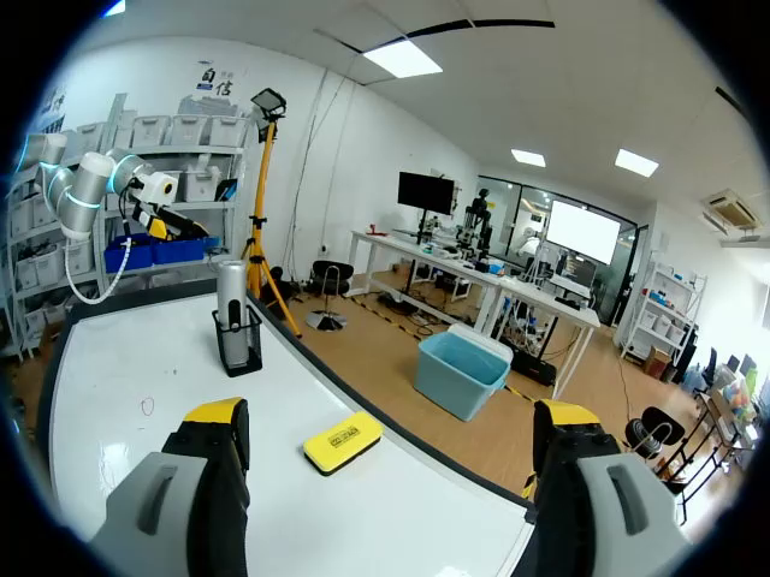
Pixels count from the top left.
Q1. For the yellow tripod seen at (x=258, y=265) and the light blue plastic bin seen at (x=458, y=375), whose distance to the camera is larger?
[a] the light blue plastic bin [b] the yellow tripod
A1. b

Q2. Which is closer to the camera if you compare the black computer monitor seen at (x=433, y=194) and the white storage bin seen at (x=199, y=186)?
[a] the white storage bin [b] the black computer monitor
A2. a

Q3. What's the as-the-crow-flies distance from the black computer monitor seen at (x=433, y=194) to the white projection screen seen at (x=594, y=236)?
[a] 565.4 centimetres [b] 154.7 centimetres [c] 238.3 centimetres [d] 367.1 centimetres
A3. b

